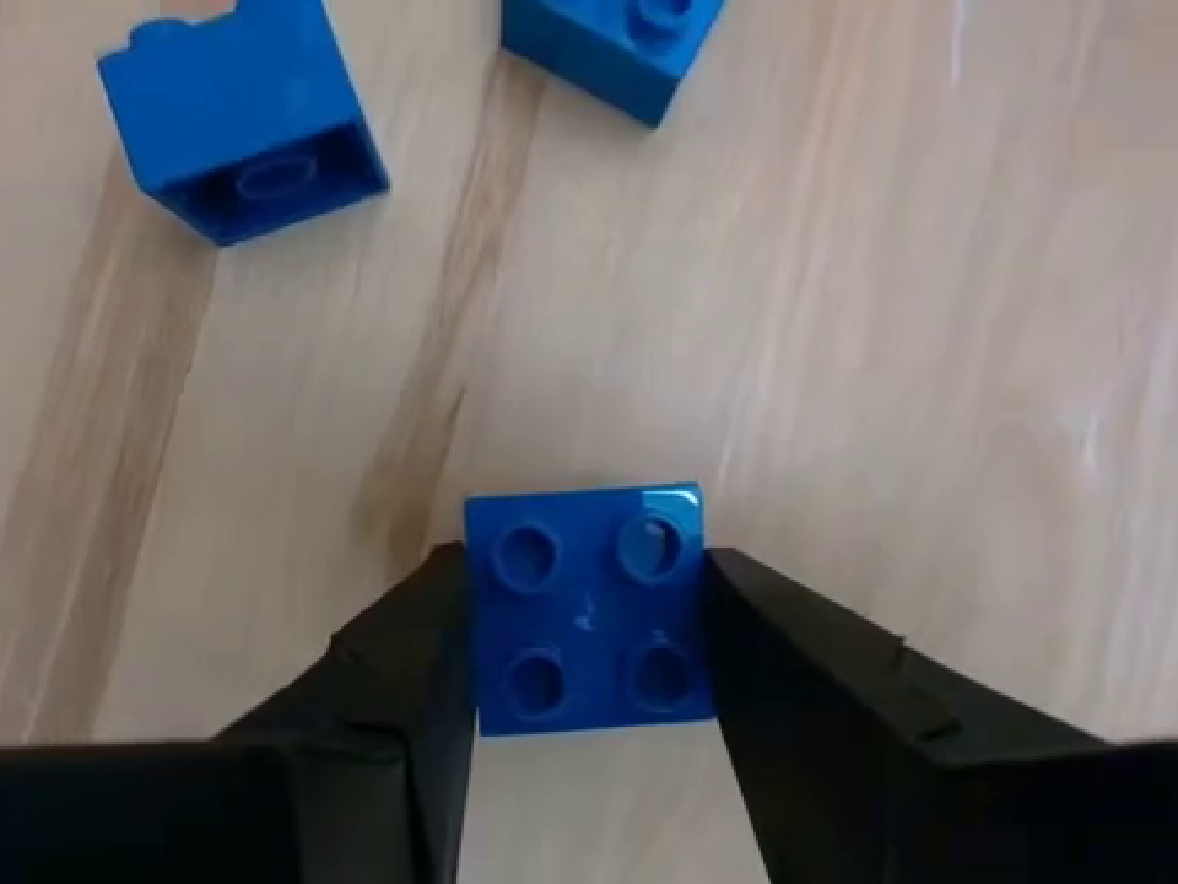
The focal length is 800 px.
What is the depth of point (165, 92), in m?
0.105
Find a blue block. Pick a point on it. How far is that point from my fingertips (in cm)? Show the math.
Where the fingertips would meet: pixel (602, 582), depth: about 10.9 cm
Blue block: pixel (587, 610), depth: about 10.2 cm
Forward = object depth - fingertip depth = 10.2 - 10.9 = -0.7 cm
Right of the fingertips: about -0.3 cm
Down from the fingertips: about 0.2 cm
Straight-line distance = sqrt(forward^2 + right^2 + down^2) = sqrt((-0.7)^2 + (-0.3)^2 + 0.2^2) = 0.8 cm
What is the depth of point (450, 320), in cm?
13.9
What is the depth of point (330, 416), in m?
0.138
